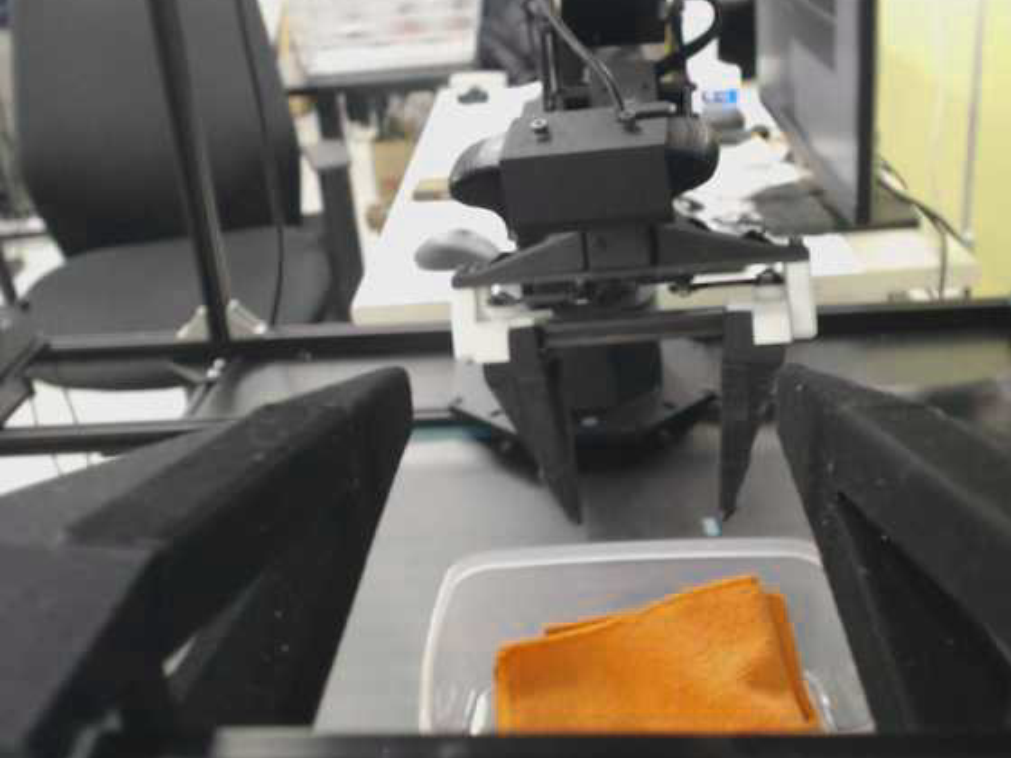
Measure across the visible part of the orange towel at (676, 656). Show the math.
Actual size ≈ 12.8 cm
Edges: (496, 661), (796, 653)
Apparent size = √((796 - 496)² + (661 - 653)²) = 300 px
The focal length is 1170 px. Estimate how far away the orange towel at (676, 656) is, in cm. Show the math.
Distance from the camera = focal length × actual size / apparent size = 1170 × 12.8 / 300 = 49.9 cm
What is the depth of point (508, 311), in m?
0.479
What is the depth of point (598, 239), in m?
0.464
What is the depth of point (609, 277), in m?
0.470
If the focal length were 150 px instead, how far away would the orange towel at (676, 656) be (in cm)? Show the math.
Distance from the camera = focal length × actual size / apparent size = 150 × 12.8 / 300 = 6.4 cm
